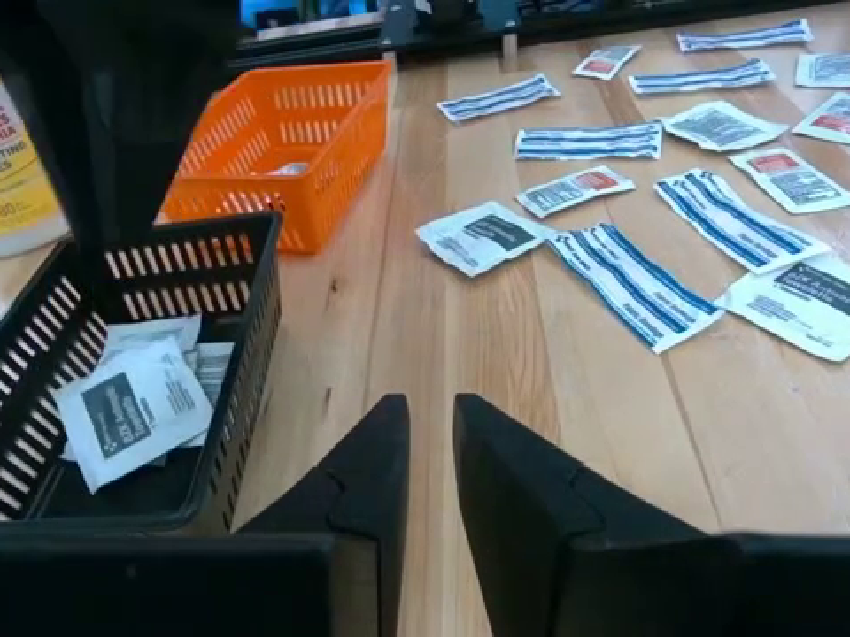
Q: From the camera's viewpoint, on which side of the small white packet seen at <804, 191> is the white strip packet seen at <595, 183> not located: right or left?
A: right
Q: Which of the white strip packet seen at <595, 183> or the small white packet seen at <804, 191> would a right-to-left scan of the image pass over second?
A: the white strip packet
